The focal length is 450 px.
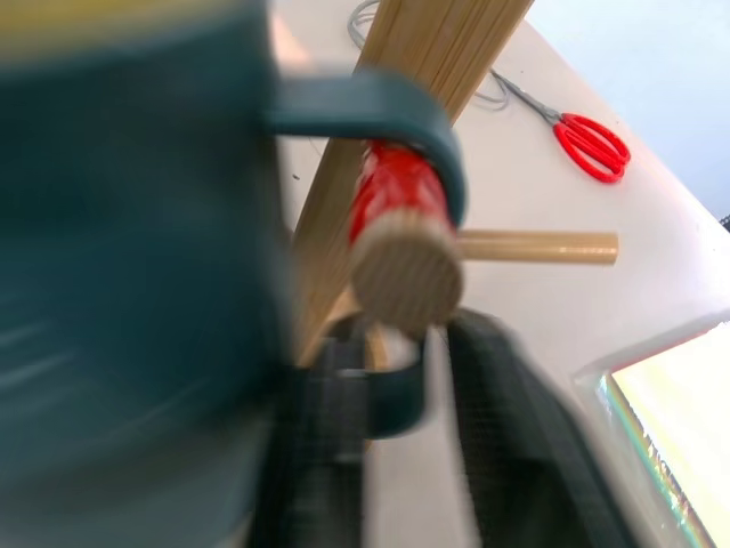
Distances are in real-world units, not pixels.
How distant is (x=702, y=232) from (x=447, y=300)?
45.0 cm

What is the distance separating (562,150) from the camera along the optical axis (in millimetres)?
394

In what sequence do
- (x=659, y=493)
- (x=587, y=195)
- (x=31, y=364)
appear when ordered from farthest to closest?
(x=587, y=195), (x=659, y=493), (x=31, y=364)

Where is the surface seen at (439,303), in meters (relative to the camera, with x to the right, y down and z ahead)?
(0.012, 0.004, 0.065)

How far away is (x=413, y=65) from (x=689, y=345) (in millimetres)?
287

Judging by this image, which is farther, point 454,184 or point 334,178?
point 334,178

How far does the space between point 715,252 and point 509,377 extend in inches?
16.92

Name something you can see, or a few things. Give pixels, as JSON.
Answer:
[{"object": "red-tipped peg", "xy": [392, 223]}]

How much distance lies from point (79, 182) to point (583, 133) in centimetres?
43.8

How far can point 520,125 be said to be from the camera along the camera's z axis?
0.395 m

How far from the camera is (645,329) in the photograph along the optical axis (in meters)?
0.297

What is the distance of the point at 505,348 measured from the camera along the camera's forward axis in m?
0.074

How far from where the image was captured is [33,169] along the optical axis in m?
0.052

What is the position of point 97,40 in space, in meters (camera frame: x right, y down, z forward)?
(-0.032, -0.029, 0.055)

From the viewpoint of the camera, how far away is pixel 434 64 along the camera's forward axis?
0.289 ft

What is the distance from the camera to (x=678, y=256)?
1.205ft

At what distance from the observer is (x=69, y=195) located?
0.055m

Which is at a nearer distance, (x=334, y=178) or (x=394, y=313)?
(x=394, y=313)
